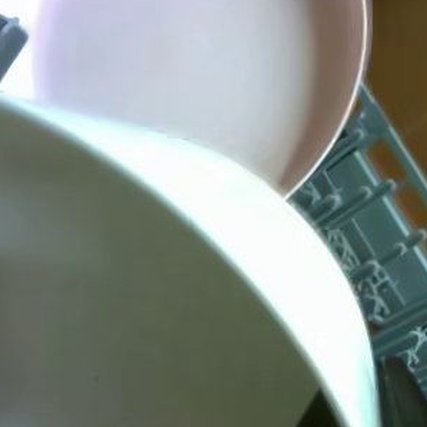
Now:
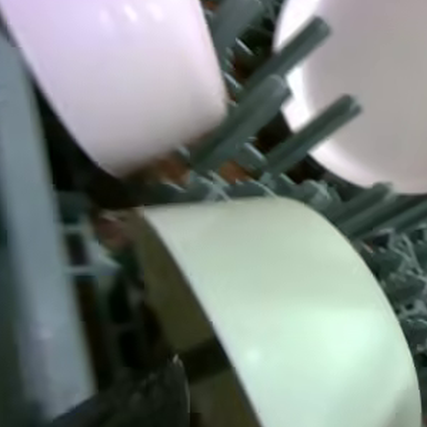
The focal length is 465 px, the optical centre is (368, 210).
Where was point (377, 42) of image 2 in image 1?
[122, 40]
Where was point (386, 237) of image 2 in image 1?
hidden
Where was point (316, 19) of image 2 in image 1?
out of view
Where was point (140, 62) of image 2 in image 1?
out of view
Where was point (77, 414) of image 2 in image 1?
on the gripper
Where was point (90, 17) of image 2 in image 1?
out of view
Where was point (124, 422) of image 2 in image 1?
on the gripper
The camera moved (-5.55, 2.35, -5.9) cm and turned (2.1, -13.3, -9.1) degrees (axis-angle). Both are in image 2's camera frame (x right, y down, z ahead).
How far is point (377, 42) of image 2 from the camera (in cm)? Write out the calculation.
Same point in image 1: (122, 40)
Lens distortion: small
Without the rotation = (122, 40) rotated by (-2.1, 13.3, 9.1) degrees = (274, 47)
Parallax in x = 274 − 377 = -103 px
Pixels from centre = 274 − 368 = -94 px
Depth = (focal length × move right − pixels from centre × move ahead) / parallax = (465 × (-5.55) − (-94) × (-5.9)) / (-103) = (-2580.75 − 554.6) / (-103) = -3135.35 / (-103) = 30.4 cm
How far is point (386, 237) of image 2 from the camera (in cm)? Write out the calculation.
Same point in image 1: hidden, so can't triangulate
Depth by eye ≈ 36.2 cm
